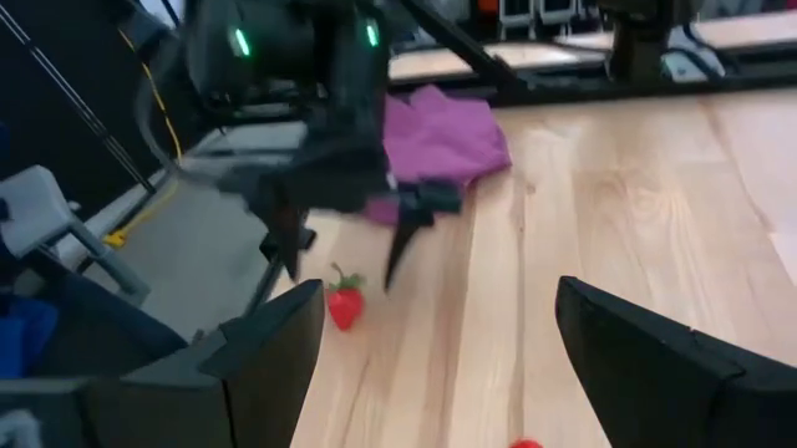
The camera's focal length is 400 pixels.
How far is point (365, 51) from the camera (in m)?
0.262
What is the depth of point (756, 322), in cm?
27.8
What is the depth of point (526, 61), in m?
0.567
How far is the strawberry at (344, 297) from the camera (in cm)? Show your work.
True span ≈ 4.6 cm
Endpoints: (344, 275), (344, 330)
Span in the image = 330 - 275 = 55 px
Distance from the camera = focal length * true span / span in the image = 400 * 4.6 / 55 = 33.5 cm
